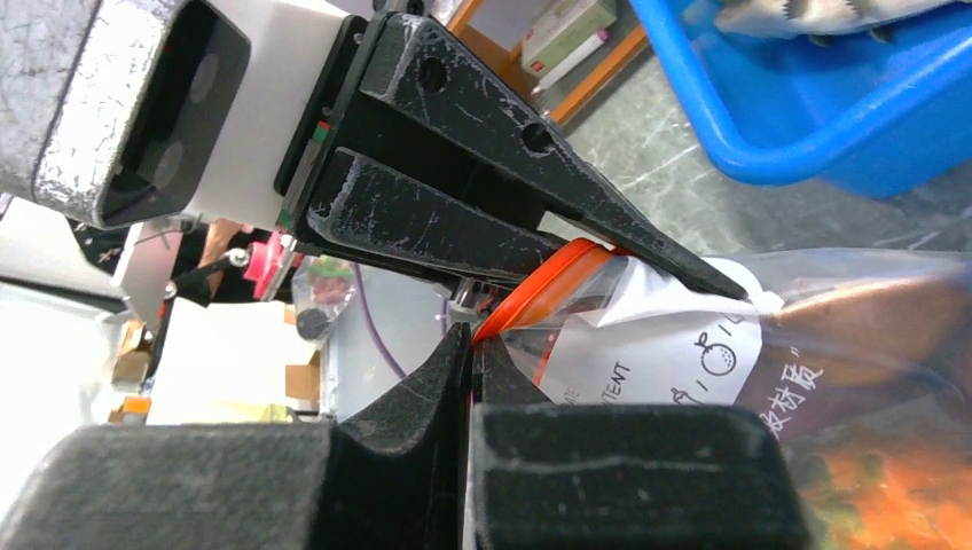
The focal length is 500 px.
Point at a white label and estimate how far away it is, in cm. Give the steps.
Location: (663, 348)
Edges: (561, 331), (760, 331)
Apparent size = 760 - 561 = 199 px
Physical size ~ 5.4 cm
Depth = focal length * physical size / apparent size = 500 * 5.4 / 199 = 13.6 cm
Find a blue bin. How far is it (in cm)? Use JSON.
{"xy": [845, 114], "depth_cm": 20.1}
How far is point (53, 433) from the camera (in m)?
2.326
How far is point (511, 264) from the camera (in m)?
0.142
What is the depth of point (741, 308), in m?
0.136
